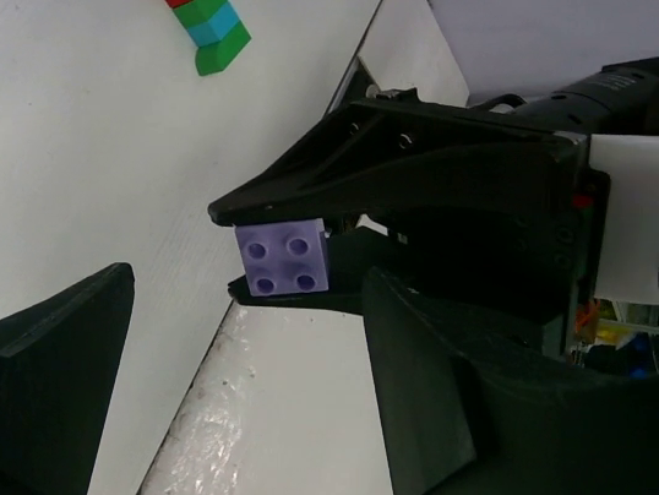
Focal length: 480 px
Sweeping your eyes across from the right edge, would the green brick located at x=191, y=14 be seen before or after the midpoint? after
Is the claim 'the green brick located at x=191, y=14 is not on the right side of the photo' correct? yes
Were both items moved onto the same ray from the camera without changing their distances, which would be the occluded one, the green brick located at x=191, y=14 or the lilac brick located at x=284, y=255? the green brick
